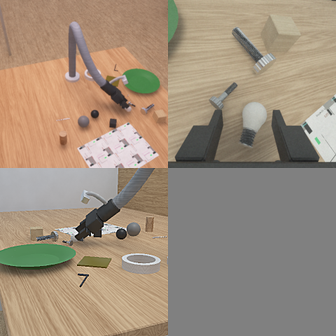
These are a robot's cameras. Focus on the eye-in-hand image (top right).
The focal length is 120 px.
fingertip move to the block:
right by 51 mm; up by 81 mm; forward by 100 mm
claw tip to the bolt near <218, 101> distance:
39 mm
